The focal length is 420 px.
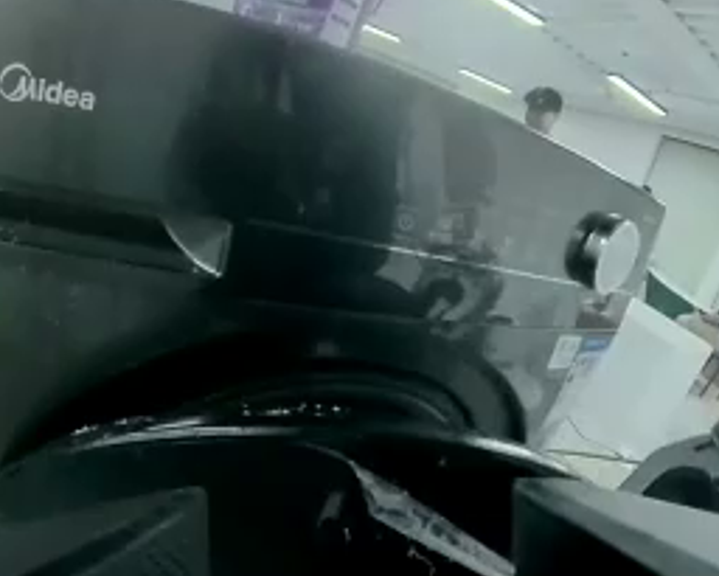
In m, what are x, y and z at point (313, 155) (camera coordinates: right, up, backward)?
(-0.023, 0.066, -0.204)

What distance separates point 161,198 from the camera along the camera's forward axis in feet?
0.618

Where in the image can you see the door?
[417, 529]

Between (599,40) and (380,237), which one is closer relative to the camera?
(380,237)

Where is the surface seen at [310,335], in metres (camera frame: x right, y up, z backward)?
(-0.030, -0.029, -0.252)

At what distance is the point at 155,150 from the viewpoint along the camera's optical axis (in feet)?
0.585

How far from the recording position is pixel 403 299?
262mm

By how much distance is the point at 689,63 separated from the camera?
3.121 meters

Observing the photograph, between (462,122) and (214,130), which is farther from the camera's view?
(462,122)

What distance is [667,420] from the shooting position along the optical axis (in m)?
2.540

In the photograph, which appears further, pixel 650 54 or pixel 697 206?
pixel 697 206

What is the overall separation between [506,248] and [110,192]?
238 mm

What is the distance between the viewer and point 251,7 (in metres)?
0.351

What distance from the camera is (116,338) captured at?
0.691 feet

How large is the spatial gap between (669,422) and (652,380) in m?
0.625

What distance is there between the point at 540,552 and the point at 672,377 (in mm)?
3086

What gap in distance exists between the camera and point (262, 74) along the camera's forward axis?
18.0 cm

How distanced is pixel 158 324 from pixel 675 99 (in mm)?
5965
